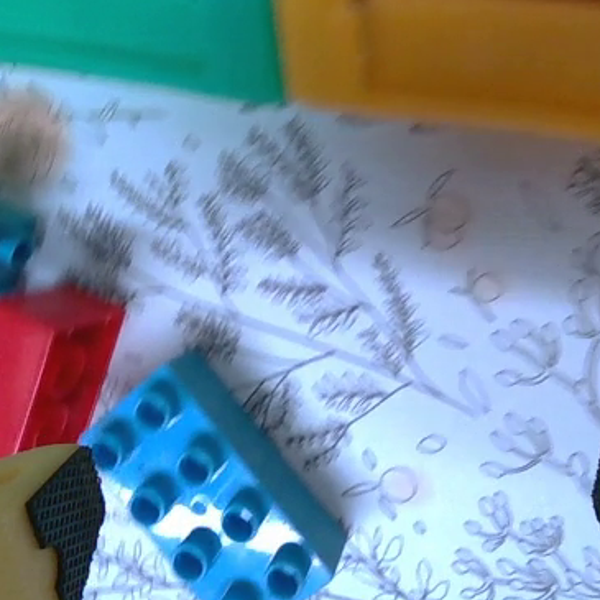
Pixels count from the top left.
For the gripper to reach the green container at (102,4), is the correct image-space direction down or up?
up

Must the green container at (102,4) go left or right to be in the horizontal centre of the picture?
right

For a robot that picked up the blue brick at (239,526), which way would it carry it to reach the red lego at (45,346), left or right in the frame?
left

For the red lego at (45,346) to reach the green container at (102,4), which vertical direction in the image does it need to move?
up

